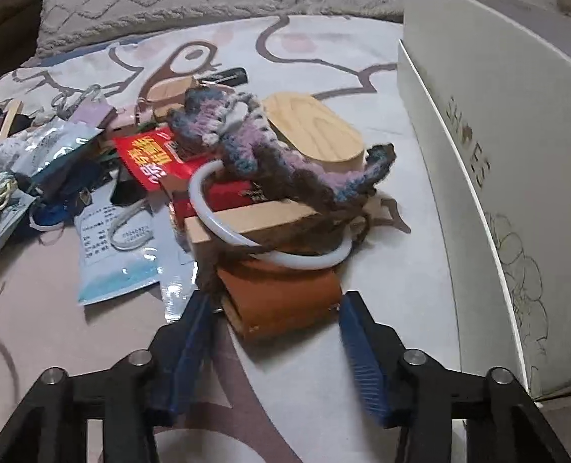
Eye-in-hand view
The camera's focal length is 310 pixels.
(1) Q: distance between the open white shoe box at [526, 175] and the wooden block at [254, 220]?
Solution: approximately 10.5 cm
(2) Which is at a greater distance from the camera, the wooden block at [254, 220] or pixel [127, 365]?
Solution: the wooden block at [254, 220]
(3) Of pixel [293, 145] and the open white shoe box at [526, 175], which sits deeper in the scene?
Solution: pixel [293, 145]
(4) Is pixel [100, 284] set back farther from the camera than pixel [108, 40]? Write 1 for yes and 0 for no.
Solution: 0
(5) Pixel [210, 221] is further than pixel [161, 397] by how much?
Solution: approximately 5.0 cm
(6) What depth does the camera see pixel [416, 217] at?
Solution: approximately 16.6 cm
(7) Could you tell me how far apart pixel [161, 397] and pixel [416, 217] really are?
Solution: approximately 15.4 cm
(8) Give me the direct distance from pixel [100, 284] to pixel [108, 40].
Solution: approximately 65.2 cm
